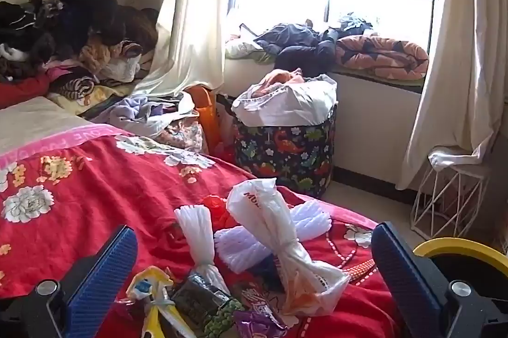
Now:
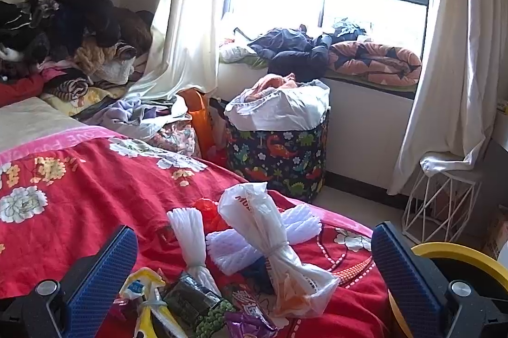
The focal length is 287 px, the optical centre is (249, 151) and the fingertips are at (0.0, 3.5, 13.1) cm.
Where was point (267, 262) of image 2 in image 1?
[276, 259]
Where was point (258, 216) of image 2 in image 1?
[267, 213]
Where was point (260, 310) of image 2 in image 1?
[269, 308]
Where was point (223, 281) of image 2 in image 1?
[232, 279]
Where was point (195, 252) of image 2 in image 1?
[203, 250]
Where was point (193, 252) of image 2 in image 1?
[201, 250]
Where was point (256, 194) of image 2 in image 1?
[264, 190]
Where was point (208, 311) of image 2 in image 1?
[216, 310]
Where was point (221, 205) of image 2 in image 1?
[230, 202]
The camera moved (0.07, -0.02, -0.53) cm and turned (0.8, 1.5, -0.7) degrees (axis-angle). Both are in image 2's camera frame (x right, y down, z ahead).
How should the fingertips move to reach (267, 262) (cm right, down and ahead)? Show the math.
Same point in image 1: (276, 259)
Lens distortion: small
With the camera's turn undone = (276, 259) rotated by (-0.8, -1.5, 0.7) degrees = (267, 264)
Parallax in y = 264 - 262 = 2 px, too small to triangulate
Estimated depth: about 30.9 cm
Right of the camera: about 2.0 cm
Down from the camera: about 12.6 cm
From the fingertips = (right, down, depth) - fingertips = (2.0, 12.6, 30.9) - (0.0, 3.5, 13.1) = (2.0, 9.1, 17.8) cm
Is that point where the fingertips would close? no
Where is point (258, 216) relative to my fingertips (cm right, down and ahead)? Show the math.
Same point in image 1: (267, 213)
Lens distortion: small
With the camera's turn undone = (267, 213) rotated by (-0.8, -1.5, 0.7) degrees = (259, 217)
Parallax in x = 259 - 258 = 1 px, too small to triangulate
Estimated depth: about 29.9 cm
Right of the camera = (x - centre x) * depth / focal length = (258 - 249) * 29.9 / 287 = 0.9 cm
Down from the camera = (y - centre y) * depth / focal length = (216 - 151) * 29.9 / 287 = 6.8 cm
From the fingertips = (right, down, depth) - fingertips = (0.9, 6.8, 29.9) - (0.0, 3.5, 13.1) = (0.9, 3.3, 16.8) cm
Is that point where the fingertips would close? no
